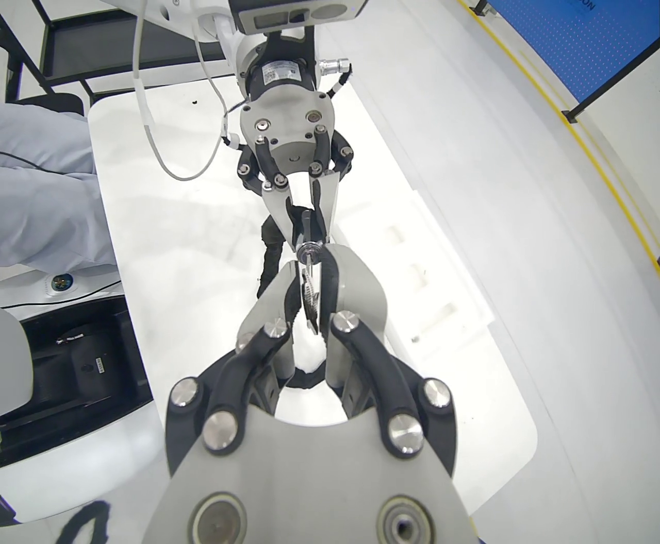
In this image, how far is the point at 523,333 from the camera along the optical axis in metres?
1.195

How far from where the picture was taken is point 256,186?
7.61 inches

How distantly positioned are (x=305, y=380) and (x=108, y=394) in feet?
1.895

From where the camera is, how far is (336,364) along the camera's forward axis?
0.283 ft

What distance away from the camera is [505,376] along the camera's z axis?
482 millimetres

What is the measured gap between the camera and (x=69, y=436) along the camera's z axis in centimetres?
49.3

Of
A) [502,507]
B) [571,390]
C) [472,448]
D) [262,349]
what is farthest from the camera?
[571,390]

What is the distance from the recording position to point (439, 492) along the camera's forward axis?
49mm

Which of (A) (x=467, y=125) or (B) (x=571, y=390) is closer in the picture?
(B) (x=571, y=390)

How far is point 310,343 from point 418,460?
1.268ft

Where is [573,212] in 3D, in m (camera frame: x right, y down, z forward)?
(1.739, -0.327, 1.558)

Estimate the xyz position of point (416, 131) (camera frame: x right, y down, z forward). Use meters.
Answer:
(0.563, -0.765, 1.422)

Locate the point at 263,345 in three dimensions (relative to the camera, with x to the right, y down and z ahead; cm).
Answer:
(-1.9, 2.8, 8.0)

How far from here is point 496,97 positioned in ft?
5.571

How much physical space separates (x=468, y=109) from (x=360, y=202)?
1655 mm

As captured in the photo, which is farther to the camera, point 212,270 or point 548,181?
point 548,181

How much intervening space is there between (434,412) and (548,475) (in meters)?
1.714

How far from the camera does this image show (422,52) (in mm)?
1654

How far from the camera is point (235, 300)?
421mm

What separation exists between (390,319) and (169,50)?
1110 mm

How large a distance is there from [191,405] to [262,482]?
1.01 inches

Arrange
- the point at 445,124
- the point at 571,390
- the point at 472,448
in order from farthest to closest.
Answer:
the point at 445,124 → the point at 571,390 → the point at 472,448

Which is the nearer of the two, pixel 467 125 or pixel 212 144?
pixel 212 144
